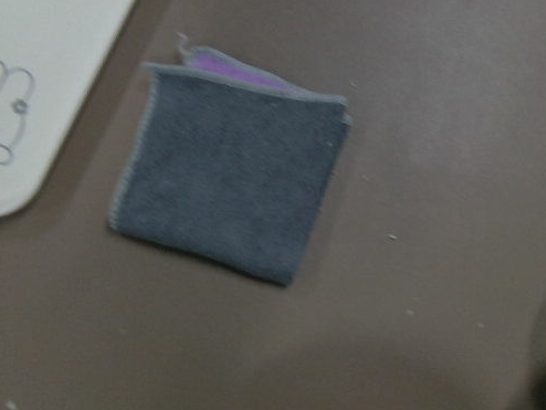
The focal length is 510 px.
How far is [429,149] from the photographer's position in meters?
0.338

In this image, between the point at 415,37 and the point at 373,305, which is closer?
the point at 373,305

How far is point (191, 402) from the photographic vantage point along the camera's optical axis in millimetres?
316

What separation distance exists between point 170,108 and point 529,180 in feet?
0.791

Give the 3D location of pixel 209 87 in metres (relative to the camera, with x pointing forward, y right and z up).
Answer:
(0.333, -0.041, 0.076)

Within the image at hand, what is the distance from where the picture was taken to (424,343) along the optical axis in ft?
1.051

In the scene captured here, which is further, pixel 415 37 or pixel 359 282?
pixel 415 37

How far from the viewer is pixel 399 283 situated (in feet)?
1.069

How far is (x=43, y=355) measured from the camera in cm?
32.0

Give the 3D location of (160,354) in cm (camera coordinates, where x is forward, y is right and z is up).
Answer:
(32.0, -7.0, -9.3)

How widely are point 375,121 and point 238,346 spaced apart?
0.172m

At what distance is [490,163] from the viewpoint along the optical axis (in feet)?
1.105

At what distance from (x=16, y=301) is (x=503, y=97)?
0.344 meters

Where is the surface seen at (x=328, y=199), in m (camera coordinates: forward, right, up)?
(0.333, 0.037, 0.004)

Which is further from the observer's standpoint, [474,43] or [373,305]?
[474,43]

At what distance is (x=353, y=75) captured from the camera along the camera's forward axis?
345 millimetres

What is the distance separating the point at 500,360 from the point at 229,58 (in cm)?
26.2

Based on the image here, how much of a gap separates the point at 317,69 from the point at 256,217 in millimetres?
110

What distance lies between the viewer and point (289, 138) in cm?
32.9

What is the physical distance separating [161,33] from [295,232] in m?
0.163

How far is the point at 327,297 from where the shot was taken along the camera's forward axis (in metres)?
0.325
